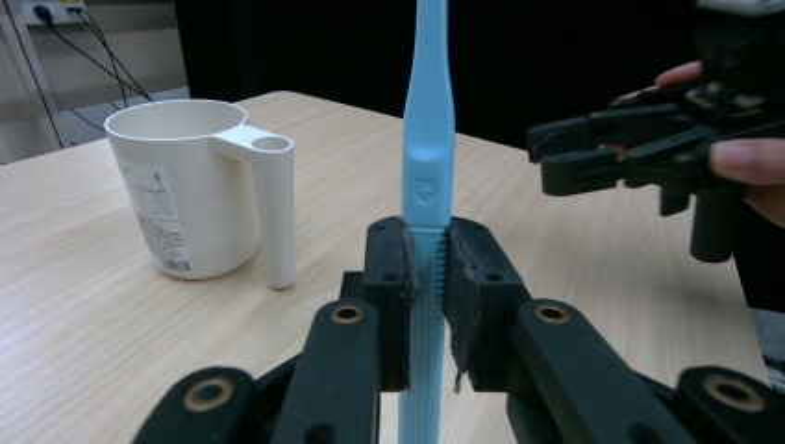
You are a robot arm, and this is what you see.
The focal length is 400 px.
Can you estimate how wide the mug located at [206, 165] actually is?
9.4 centimeters
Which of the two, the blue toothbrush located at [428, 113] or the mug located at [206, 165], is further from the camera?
the mug
